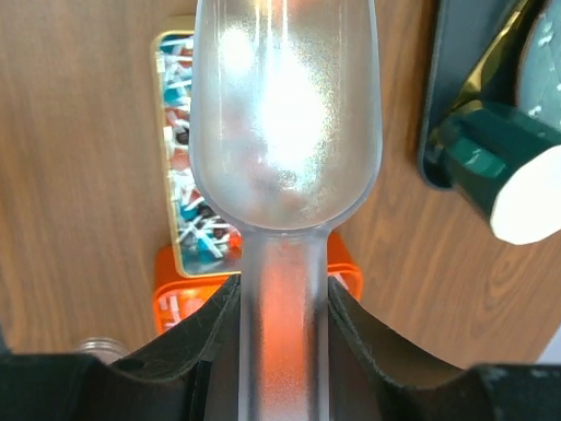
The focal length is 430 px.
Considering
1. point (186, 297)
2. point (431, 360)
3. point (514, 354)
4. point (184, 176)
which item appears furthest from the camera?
point (514, 354)

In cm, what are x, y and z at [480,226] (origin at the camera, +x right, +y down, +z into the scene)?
(21.8, 1.8, 46.1)

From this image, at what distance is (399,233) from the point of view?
44.2cm

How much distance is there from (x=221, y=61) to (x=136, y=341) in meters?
0.405

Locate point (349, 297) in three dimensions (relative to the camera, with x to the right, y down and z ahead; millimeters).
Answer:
(19, 24, 116)

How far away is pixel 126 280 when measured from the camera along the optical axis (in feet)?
1.328

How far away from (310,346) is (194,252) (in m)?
0.250

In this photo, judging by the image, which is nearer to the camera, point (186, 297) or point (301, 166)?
point (301, 166)

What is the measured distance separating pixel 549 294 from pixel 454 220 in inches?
8.99

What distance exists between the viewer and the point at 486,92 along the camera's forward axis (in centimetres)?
36.9

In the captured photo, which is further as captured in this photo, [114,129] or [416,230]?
[416,230]

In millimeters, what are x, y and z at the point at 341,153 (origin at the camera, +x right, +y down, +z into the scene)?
(16, -15, 112)

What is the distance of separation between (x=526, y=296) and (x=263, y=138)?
560 mm

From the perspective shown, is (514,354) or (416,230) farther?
(514,354)

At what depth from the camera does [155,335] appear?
44.9 cm

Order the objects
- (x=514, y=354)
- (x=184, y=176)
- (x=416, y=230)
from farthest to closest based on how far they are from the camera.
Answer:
1. (x=514, y=354)
2. (x=416, y=230)
3. (x=184, y=176)

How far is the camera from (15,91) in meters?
0.302

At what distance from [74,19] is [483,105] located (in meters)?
0.310

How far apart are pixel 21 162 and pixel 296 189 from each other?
11.67 inches

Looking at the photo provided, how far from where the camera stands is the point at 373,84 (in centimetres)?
11.3

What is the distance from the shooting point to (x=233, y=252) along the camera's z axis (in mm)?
363

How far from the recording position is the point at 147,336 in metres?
0.448

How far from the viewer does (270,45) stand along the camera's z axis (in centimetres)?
11.0
